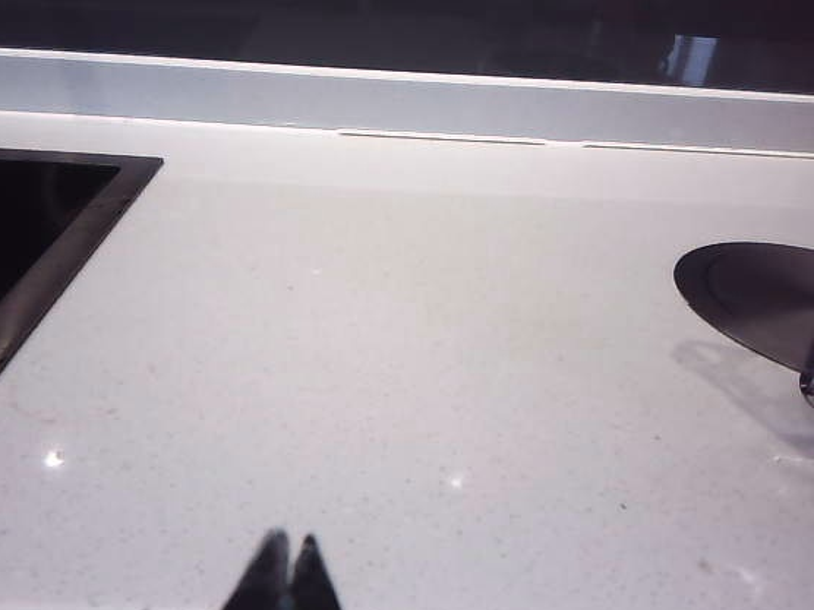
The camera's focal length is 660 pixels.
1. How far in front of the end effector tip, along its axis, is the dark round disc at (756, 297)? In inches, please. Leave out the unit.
10.5
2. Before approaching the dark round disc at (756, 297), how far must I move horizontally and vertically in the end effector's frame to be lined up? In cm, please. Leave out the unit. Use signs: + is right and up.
[23.2, -10.7]
